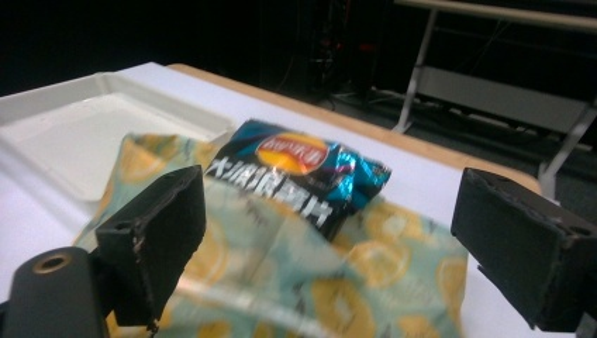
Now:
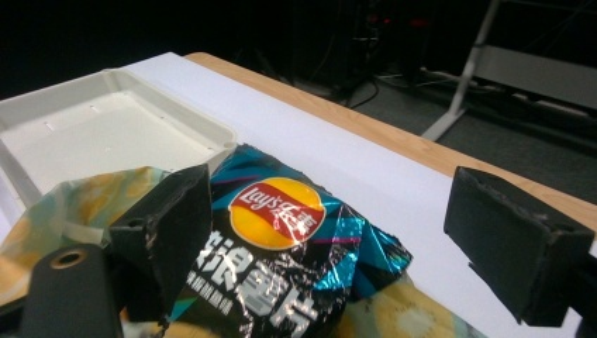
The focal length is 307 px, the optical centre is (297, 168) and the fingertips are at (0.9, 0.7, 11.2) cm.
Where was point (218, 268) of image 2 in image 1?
[259, 184]
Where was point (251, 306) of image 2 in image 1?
[286, 206]
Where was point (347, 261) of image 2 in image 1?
[347, 180]
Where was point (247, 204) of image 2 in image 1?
[270, 148]
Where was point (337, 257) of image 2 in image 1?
[340, 177]
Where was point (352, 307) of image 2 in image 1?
[349, 221]
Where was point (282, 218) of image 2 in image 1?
[298, 155]
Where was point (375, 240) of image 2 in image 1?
[365, 165]
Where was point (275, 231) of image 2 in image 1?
[294, 163]
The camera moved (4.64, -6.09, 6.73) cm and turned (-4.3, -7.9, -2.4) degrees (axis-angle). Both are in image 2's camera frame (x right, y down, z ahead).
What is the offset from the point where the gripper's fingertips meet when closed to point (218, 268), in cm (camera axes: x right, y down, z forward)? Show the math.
In image 1: (259, 184)
Lens distortion: small
With the camera's turn undone = (259, 184) rotated by (4.3, 7.9, 2.4) degrees = (301, 160)
Disparity in y = 160 - 268 = -108 px
Pixels from centre = 160 - 168 = -8 px
Depth = (focal length * move down - pixels from centre * move ahead) / disparity = (307 * (-6.09) - (-8) * 6.73) / (-108) = (-1869.63 - (-53.84)) / (-108) = -1815.79 / (-108) = 16.8 cm
Right of the camera = (x - centre x) * depth / focal length = (218 - 297) * 16.8 / 307 = -4.3 cm
Down from the camera = (y - centre y) * depth / focal length = (268 - 168) * 16.8 / 307 = 5.5 cm
Offset = (right, down, depth) - fingertips = (-4.3, 5.5, 16.8) - (0.9, 0.7, 11.2) = (-5.2, 4.8, 5.6) cm
Between the fingers? no
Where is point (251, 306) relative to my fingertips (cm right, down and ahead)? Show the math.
In image 1: (286, 206)
Lens distortion: small
With the camera's turn undone = (286, 206) rotated by (4.3, 7.9, 2.4) degrees = (327, 183)
Disparity in y = 183 - 306 = -123 px
Pixels from centre = 183 - 168 = 15 px
Depth = (focal length * move down - pixels from centre * move ahead) / disparity = (307 * (-6.09) - 15 * 6.73) / (-123) = (-1869.63 - 100.95) / (-123) = -1970.58 / (-123) = 16.0 cm
Right of the camera = (x - centre x) * depth / focal length = (251 - 297) * 16.0 / 307 = -2.4 cm
Down from the camera = (y - centre y) * depth / focal length = (306 - 168) * 16.0 / 307 = 7.2 cm
Offset = (right, down, depth) - fingertips = (-2.4, 7.2, 16.0) - (0.9, 0.7, 11.2) = (-3.3, 6.5, 4.8) cm
Between the fingers? no
